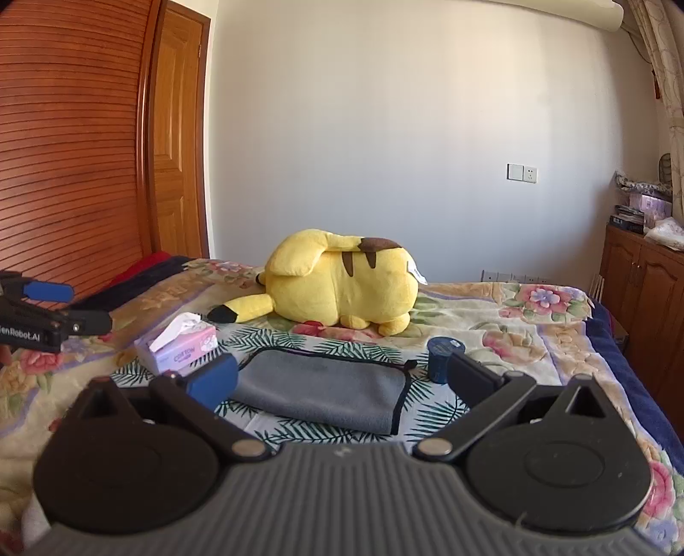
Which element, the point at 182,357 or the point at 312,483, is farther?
the point at 182,357

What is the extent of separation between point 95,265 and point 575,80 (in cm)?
224.6

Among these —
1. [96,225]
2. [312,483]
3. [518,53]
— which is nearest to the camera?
[312,483]

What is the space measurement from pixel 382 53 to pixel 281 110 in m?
0.65

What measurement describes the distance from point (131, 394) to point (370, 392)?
43.4cm

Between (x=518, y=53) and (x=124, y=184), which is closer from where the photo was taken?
(x=124, y=184)

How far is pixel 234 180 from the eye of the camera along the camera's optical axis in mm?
1809

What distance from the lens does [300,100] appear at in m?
1.54

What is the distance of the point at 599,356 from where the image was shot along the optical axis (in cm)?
55.2

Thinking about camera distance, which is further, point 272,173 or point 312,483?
point 272,173

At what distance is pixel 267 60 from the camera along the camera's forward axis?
1503 mm

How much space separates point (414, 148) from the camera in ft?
4.87

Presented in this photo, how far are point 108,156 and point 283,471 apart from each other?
104.6cm

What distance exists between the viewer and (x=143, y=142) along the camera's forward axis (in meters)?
0.82

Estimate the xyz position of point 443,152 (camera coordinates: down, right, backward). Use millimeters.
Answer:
(-649, 503, -1447)

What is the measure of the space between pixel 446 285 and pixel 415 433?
1.961 feet

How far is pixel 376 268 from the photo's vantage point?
0.71 metres

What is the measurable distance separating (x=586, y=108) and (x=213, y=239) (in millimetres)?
2419

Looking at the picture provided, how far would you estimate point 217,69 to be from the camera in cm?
159.3

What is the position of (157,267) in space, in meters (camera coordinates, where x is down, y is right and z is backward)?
(-0.045, -0.619, -0.918)

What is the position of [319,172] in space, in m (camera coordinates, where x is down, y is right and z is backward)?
(-0.594, -0.136, -1.657)

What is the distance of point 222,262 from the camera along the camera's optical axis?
3.645ft

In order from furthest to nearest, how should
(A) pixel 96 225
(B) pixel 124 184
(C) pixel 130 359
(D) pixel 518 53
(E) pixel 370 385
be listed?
1. (D) pixel 518 53
2. (B) pixel 124 184
3. (A) pixel 96 225
4. (C) pixel 130 359
5. (E) pixel 370 385
